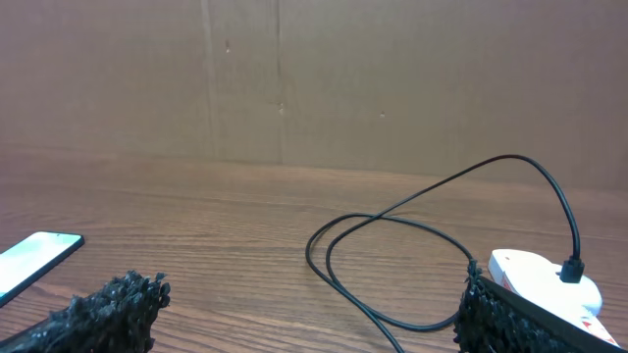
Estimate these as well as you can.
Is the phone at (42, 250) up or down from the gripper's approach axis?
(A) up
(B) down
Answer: B
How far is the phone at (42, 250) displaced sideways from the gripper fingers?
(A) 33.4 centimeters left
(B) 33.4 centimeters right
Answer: A
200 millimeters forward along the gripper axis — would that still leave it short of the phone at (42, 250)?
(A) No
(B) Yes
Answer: B
